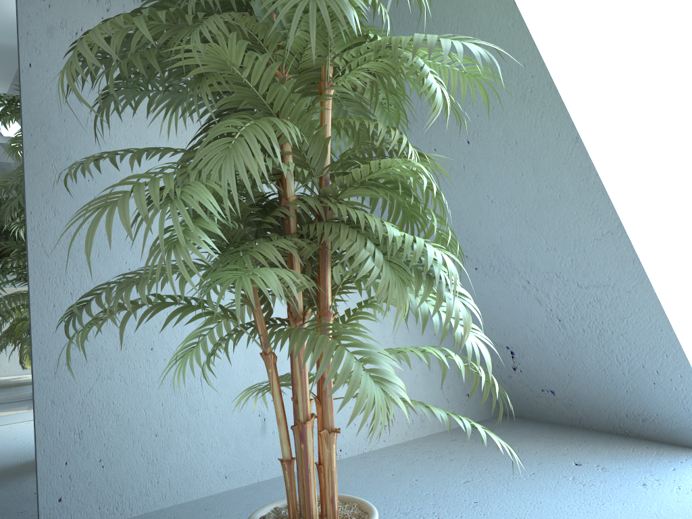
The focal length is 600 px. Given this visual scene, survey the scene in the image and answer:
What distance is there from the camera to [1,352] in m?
1.89

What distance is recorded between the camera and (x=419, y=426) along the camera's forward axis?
286 cm

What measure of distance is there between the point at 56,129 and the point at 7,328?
0.67 m

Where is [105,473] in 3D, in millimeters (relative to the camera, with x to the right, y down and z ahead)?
(-813, 722, 2023)

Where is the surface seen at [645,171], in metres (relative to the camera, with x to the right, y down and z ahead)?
(1.03, -0.30, 2.07)

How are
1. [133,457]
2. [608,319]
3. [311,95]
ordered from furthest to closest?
1. [608,319]
2. [133,457]
3. [311,95]

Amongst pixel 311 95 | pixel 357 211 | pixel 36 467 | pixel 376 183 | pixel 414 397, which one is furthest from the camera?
pixel 414 397

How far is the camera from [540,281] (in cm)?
237

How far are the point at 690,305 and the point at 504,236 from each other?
70cm

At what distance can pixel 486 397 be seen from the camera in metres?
1.41

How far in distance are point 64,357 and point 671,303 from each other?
6.84 feet

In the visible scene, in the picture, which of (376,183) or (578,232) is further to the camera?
(578,232)

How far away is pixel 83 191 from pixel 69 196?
49 millimetres

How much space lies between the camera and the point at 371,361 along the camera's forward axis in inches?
42.3

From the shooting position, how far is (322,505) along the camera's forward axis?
1298mm

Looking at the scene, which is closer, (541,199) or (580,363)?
(541,199)

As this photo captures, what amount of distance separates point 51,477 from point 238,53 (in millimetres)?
1566

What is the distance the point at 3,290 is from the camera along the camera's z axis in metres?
1.90

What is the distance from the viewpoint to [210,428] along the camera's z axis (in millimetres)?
2253

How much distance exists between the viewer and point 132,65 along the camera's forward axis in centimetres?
118

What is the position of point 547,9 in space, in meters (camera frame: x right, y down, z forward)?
(0.60, -0.75, 1.79)

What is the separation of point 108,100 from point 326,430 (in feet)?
2.83
